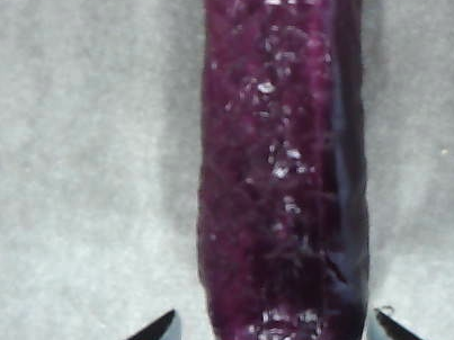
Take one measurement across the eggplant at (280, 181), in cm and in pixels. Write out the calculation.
Physical size ≈ 3.9 cm
Opposite edges: (199, 181), (364, 181)
Size in pixels = 364 - 199 = 165 px
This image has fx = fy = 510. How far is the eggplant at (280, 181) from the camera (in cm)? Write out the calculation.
Depth = focal length × physical size / size in pixels = 510 × 3.9 / 165 = 12.1 cm
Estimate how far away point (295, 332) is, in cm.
11.5
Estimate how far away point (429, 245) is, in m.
0.15
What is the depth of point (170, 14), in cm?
13.8
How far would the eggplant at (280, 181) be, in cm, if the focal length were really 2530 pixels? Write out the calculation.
Depth = focal length × physical size / size in pixels = 2530 × 3.9 / 165 = 59.8 cm
